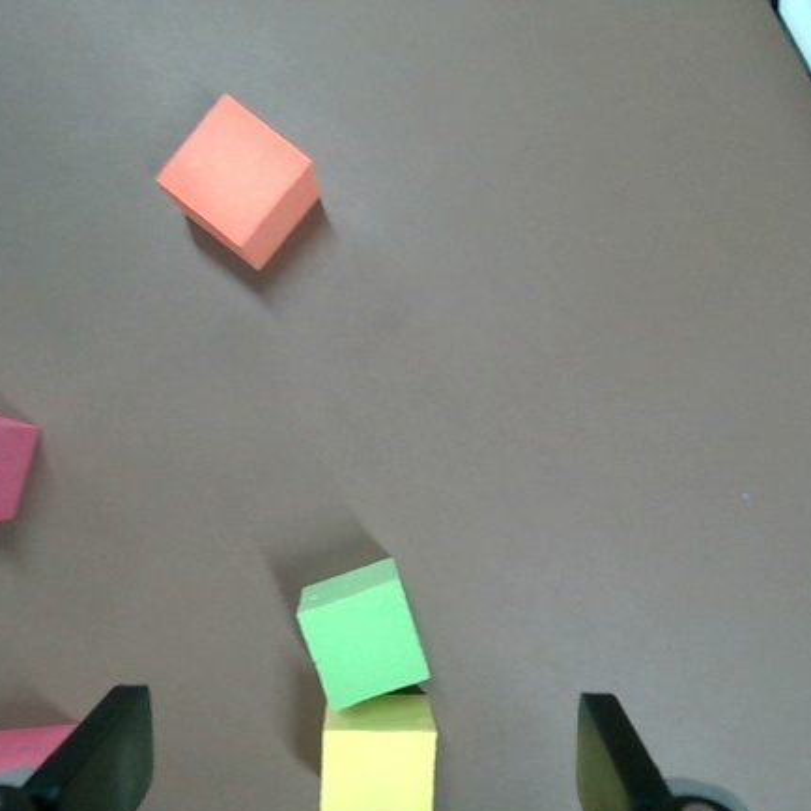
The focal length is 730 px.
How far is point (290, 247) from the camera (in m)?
0.45
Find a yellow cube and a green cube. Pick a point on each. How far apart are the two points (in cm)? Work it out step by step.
Yellow cube: pixel (378, 742), depth ~ 40.3 cm
Green cube: pixel (354, 615), depth ~ 40.2 cm
Difference in the image plane ~ 7.3 cm
Depth difference = 40.3 - 40.2 = 0.1 cm
Total distance = sqrt(difference in the image plane**2 + depth difference**2) = sqrt(7.3**2 + 0.1**2) = 7.3 cm
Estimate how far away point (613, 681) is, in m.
0.47
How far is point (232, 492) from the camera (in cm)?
45.6
